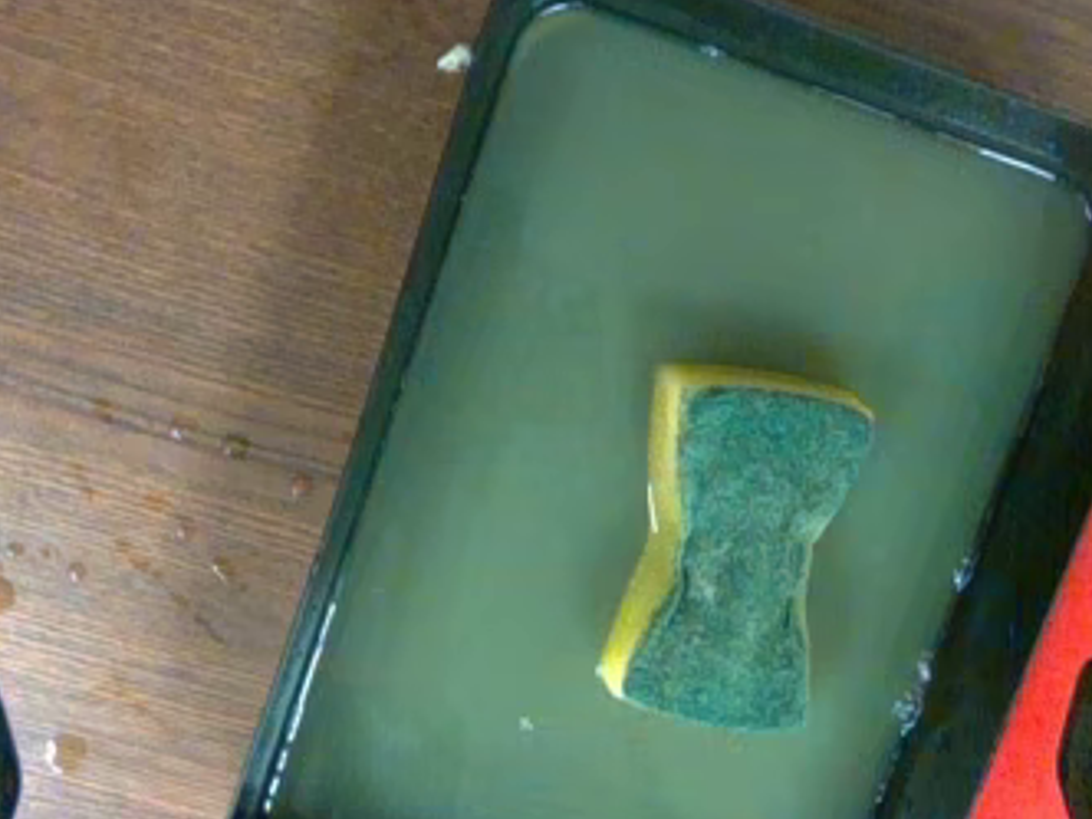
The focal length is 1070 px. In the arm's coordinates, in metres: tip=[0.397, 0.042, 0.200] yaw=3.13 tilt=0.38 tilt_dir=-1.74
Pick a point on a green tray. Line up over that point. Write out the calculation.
Green tray: pixel (445, 379)
Going straight down, the gripper lands at: (500, 407)
Gap right in the image: about -0.015 m
Gap up in the image: about 0.008 m
Image right, in the arm's axes = (cos(yaw), sin(yaw)) = (cos(3.13), sin(3.13)) = (-1.000, 0.012)
Image up, in the arm's axes = (-sin(yaw), cos(yaw)) = (-0.012, -1.000)
Move = gap right * image right + gap up * image up = -0.015 * (-1.000, 0.012) + 0.008 * (-0.012, -1.000) = (0.015, -0.008) m
Target = tip + move = (0.397, 0.042) + (0.015, -0.008) = (0.412, 0.034) m
Distance to move = sqrt(0.015^2 + (-0.008)^2) = 0.017 m
Lined up before moving (within 0.02 m)? 0.017 < 0.02, so yes
